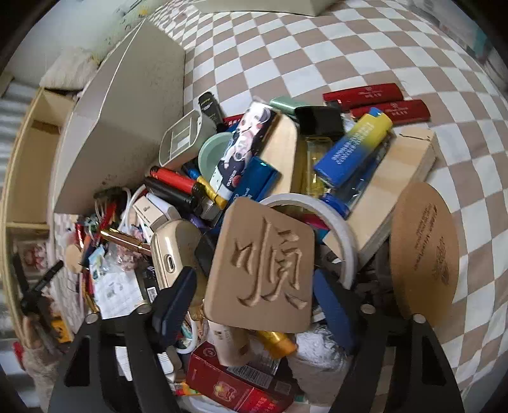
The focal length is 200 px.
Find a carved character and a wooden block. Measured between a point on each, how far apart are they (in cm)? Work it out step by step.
Carved character: at (264, 267), depth ≈ 10.9 cm
Wooden block: at (397, 184), depth ≈ 10.3 cm
Difference in the image plane ≈ 10.1 cm
Depth difference = 10.9 − 10.3 = 0.6 cm
Total distance = √(difference in the image plane² + depth difference²) = √(10.1² + 0.6²) = 10.1 cm
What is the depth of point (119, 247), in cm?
19.4
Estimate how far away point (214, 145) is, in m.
0.151
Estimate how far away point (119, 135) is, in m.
0.143
